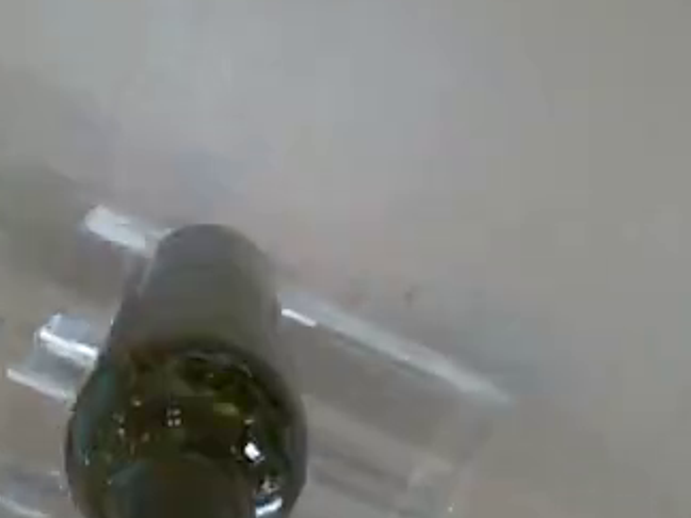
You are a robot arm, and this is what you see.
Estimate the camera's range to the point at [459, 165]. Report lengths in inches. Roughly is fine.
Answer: about 21 in
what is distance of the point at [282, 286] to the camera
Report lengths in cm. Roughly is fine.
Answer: about 52 cm
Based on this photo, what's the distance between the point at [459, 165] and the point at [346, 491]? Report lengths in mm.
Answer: about 222 mm
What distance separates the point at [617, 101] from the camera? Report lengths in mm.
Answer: about 538 mm
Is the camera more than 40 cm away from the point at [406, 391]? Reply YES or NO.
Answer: YES
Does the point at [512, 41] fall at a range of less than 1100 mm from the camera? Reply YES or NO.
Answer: YES
